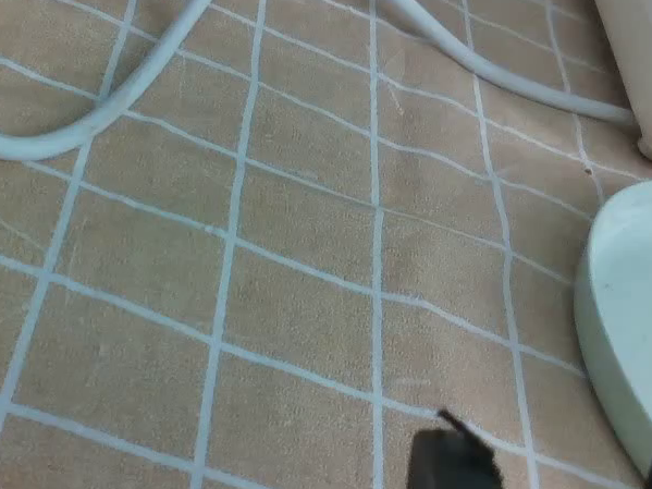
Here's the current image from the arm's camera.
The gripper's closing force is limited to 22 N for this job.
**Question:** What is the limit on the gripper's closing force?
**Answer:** The closing force is limited to 22 N.

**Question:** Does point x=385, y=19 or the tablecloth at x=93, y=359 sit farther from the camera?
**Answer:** point x=385, y=19

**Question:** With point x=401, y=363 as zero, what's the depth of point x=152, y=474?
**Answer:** about -70mm

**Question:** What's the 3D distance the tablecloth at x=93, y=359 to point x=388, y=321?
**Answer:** about 101mm

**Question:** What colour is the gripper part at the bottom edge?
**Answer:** Black.

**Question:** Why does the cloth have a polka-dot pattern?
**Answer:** The cloth has a grid of pale lines, not polka dots.

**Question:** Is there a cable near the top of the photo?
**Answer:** Yes, there is.

